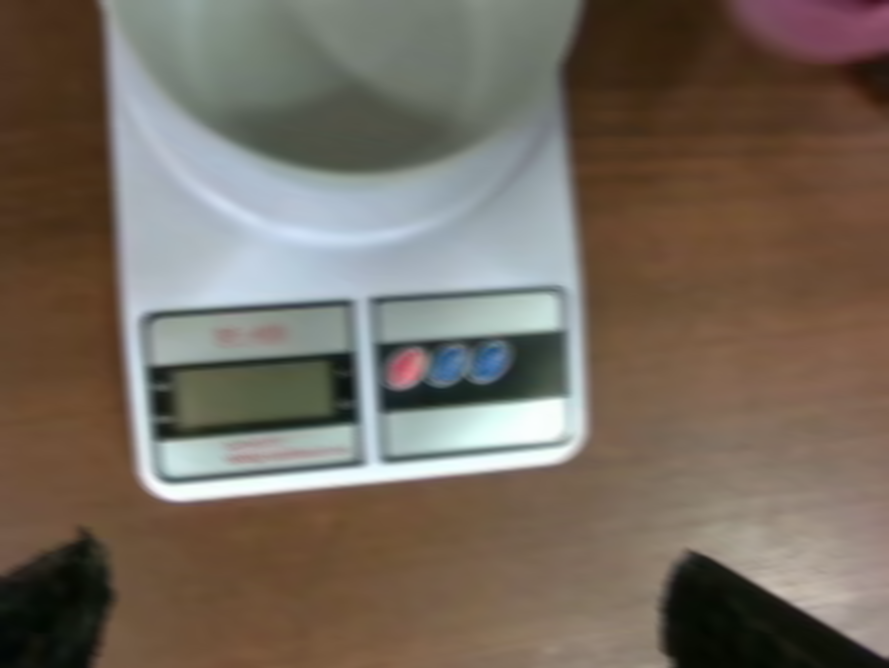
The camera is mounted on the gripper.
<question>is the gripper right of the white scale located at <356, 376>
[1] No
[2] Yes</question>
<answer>2</answer>
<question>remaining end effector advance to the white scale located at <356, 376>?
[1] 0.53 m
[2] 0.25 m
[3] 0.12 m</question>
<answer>3</answer>
